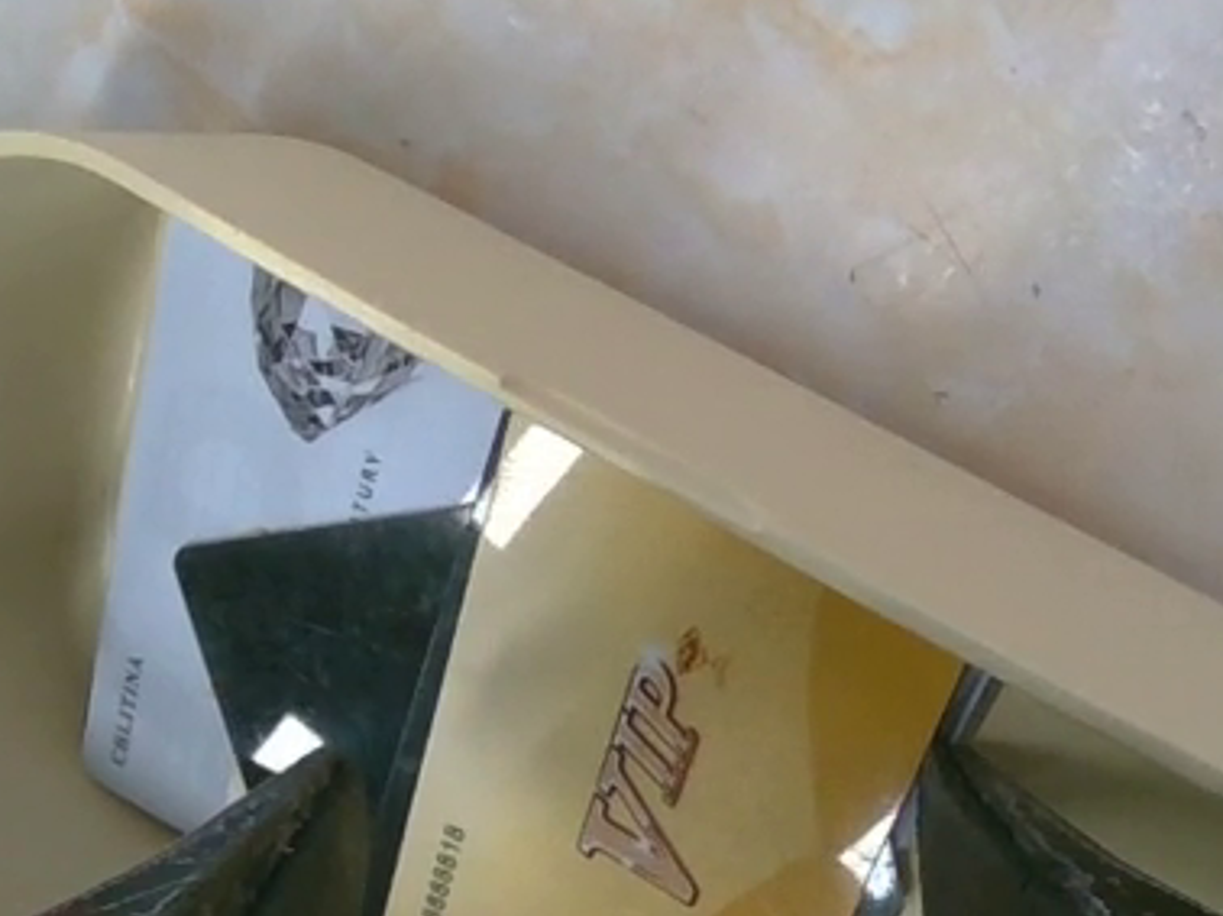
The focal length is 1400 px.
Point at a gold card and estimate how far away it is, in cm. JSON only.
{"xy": [687, 710], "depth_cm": 15.2}
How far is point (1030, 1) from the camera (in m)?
0.131
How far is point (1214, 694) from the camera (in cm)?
11.3
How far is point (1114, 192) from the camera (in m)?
0.132
